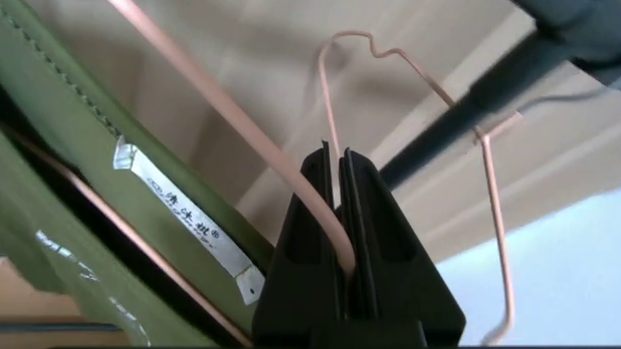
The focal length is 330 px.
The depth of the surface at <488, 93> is 13.6 centimetres.
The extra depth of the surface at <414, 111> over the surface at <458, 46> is 11.4 centimetres.
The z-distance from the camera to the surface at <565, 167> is 65.2 centimetres.
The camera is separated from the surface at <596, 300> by 71.7 centimetres.
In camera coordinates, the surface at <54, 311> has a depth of 83.8 centimetres.
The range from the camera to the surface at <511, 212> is 80.3 centimetres.
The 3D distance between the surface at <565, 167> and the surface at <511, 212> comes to 18.6 centimetres.
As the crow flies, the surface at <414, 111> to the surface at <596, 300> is 62.8 centimetres.
